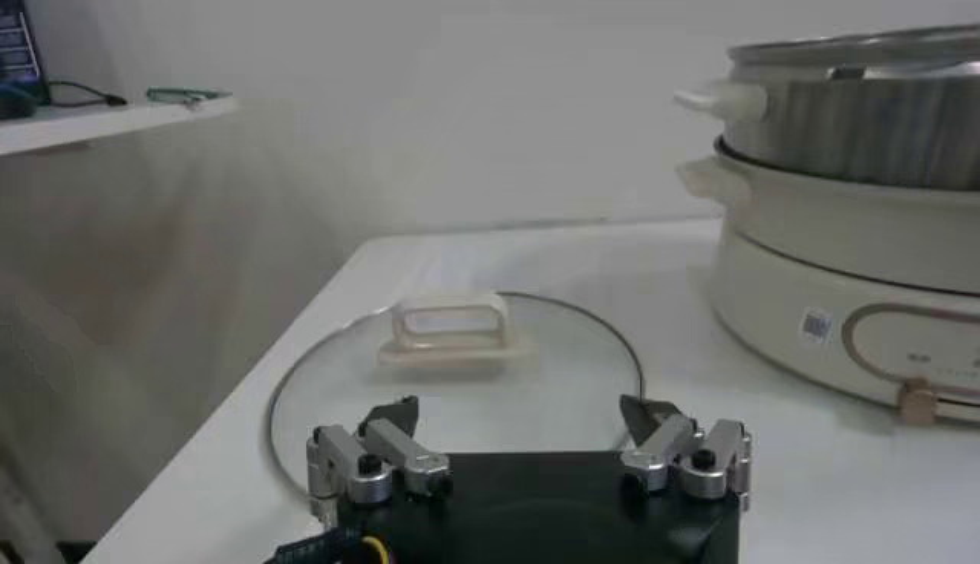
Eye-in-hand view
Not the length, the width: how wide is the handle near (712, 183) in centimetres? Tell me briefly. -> The true width of the handle near (712, 183) is 2.9 centimetres.
